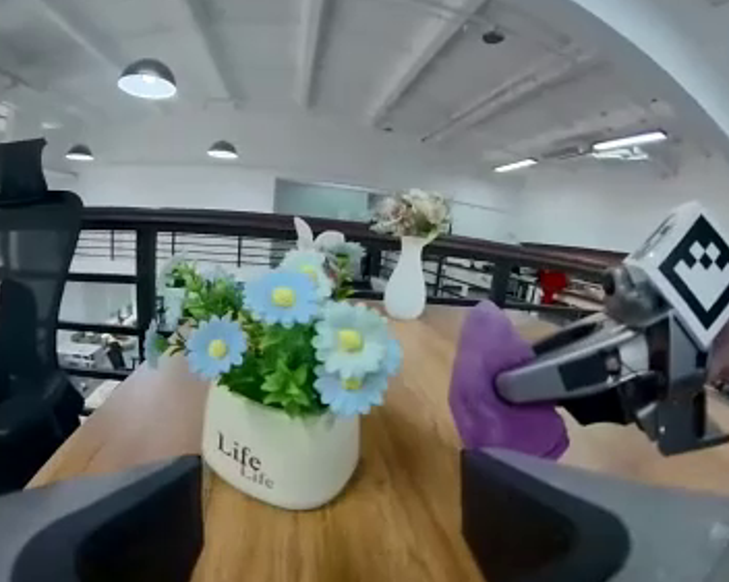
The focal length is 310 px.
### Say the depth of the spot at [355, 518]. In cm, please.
Roughly 19.6 centimetres

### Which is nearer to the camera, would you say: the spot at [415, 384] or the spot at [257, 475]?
The spot at [257, 475]

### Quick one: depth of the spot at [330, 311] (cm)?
Roughly 16.8 centimetres

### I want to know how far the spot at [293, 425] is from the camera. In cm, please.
Roughly 18.1 centimetres

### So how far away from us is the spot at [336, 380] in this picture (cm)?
Roughly 16.0 centimetres

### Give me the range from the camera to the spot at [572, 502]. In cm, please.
Roughly 6.6 centimetres

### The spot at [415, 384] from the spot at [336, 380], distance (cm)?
Roughly 29.9 centimetres

